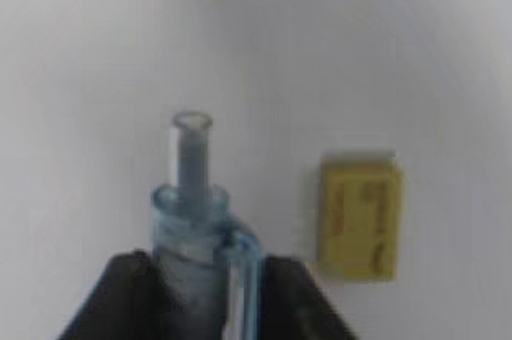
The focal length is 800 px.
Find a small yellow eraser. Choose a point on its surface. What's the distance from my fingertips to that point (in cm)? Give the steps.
Where the fingertips would meet: at (201, 313), depth ≈ 12.0 cm
Small yellow eraser: at (362, 188), depth ≈ 24.4 cm
Forward = object depth - fingertip depth = 24.4 - 12.0 = 12.4 cm
Right of the fingertips ≈ 5.1 cm
Down from the fingertips ≈ -0.5 cm
Total distance = sqrt(forward^2 + right^2 + down^2) = sqrt(12.4^2 + 5.1^2 + (-0.5)^2) = 13.4 cm
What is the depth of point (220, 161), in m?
0.246
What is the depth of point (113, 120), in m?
0.242
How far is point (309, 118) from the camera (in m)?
0.246
